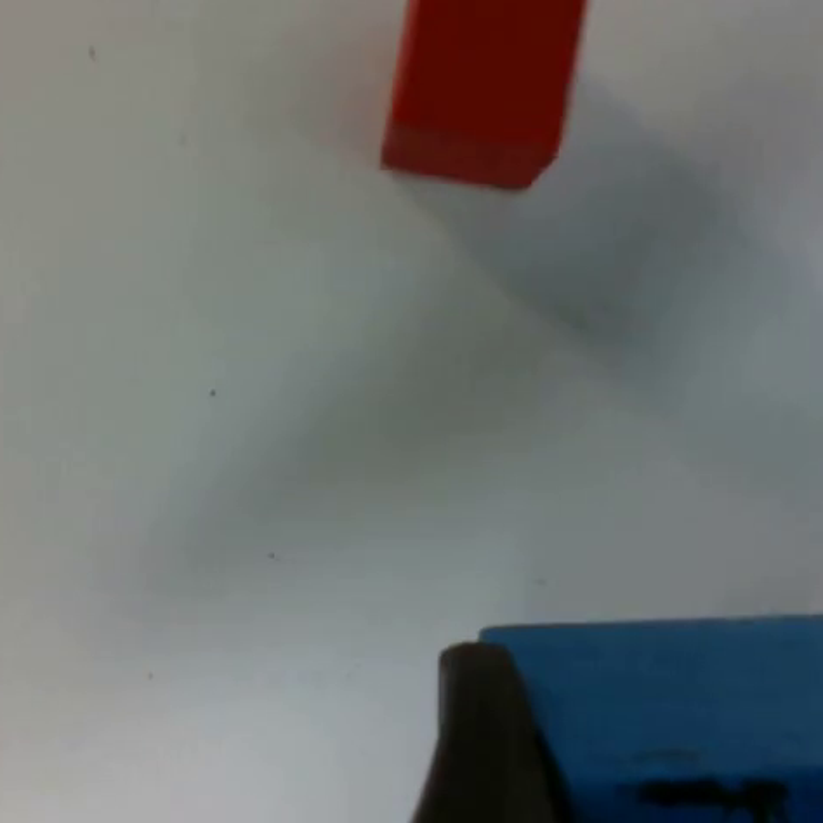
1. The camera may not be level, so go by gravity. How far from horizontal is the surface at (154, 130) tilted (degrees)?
0°
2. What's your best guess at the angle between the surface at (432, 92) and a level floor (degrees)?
6°
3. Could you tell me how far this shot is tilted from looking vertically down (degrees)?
8°
